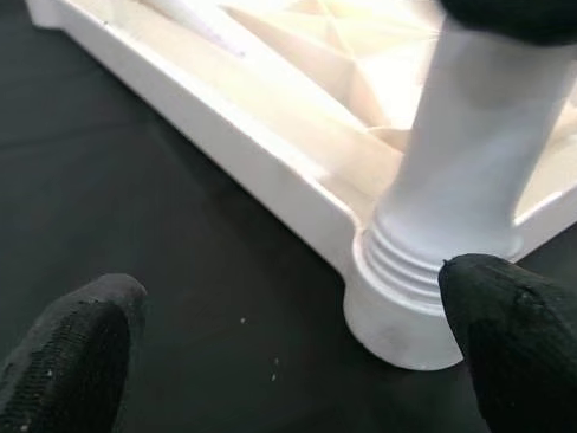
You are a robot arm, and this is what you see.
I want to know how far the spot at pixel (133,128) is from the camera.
~28.7 cm.
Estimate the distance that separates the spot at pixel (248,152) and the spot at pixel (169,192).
~5.1 cm.
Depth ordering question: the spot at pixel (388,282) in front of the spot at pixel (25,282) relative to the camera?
Yep.
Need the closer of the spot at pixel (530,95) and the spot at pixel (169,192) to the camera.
The spot at pixel (530,95).
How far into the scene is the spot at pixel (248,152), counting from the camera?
~21.5 cm.
